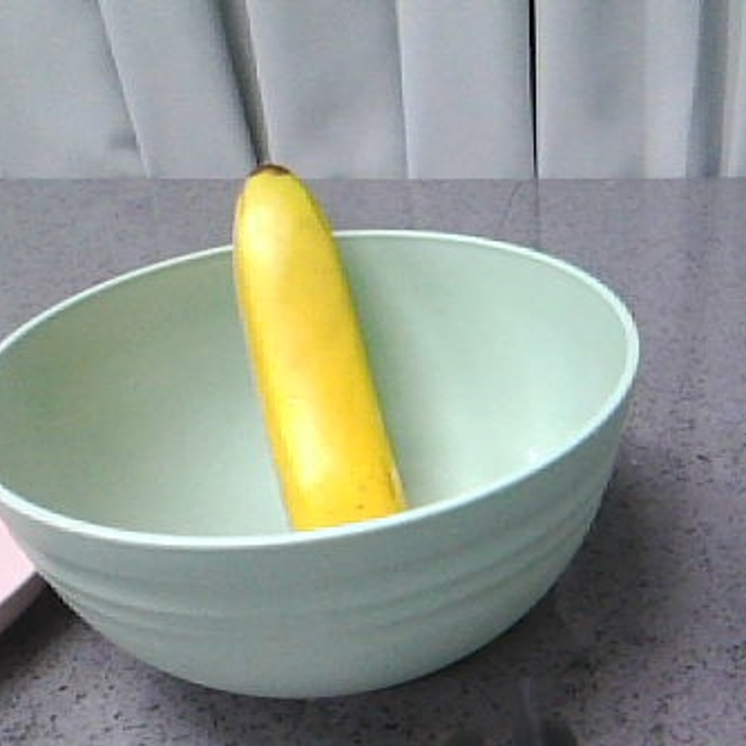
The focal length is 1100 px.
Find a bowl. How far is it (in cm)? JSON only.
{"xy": [108, 418], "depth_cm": 38.1}
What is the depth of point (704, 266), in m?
0.615
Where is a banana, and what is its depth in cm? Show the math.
Pixel: (331, 447)
Edge pixels: (253, 359), (361, 330)
Size in pixels = √((361 - 253)² + (359 - 330)²) = 112 px
Real size ≈ 3.8 cm
Depth = focal length × real size / size in pixels = 1100 × 3.8 / 112 = 37.3 cm
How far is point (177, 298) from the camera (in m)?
0.398
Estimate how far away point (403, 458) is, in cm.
42.2
